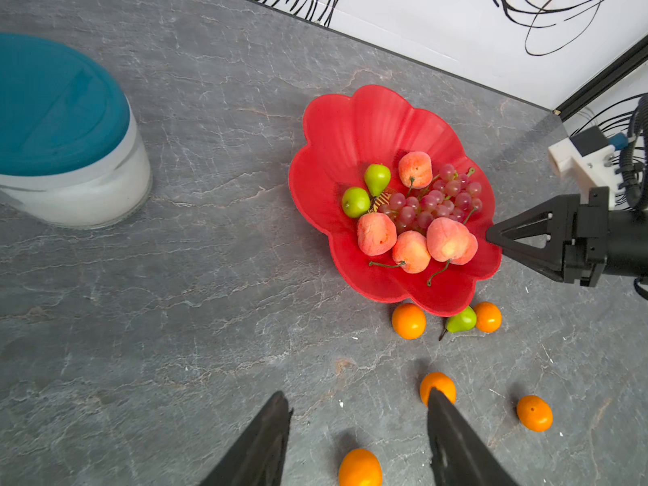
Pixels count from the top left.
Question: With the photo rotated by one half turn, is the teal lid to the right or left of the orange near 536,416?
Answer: Right

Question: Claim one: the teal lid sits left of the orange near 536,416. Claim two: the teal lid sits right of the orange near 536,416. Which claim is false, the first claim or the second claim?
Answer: The second claim

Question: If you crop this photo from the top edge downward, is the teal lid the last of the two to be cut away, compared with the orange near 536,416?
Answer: No

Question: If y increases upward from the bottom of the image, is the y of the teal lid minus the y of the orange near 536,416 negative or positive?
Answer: Positive

